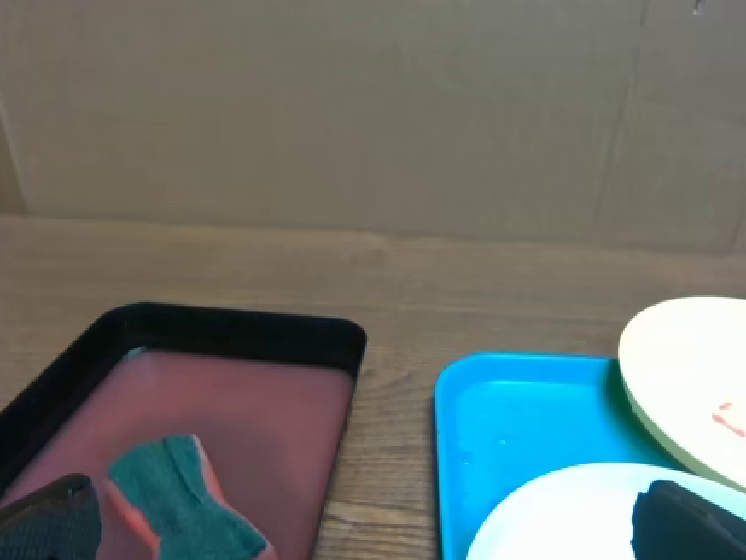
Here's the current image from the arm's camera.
### What forward distance along the approach axis separates the fingertips from the sponge at (214, 554)?
To be level with the sponge at (214, 554), the gripper must still advance 9.6 cm.

### how to center the jaws on the sponge at (214, 554)? left or right, up or down, how much
The sideways and vertical offset from the gripper's axis to the sponge at (214, 554) is 6.7 cm left and 12.7 cm down.

### How far in the gripper's pointing direction does the tray at (535, 417) lie beyond the fingertips?
Moving straight along its axis, the tool tip reaches the level of the tray at (535, 417) after 21.9 cm.

### How should I move, left or right, to get my gripper in line with the tray at (535, 417)?
For alignment with the tray at (535, 417), the direction of travel is right.

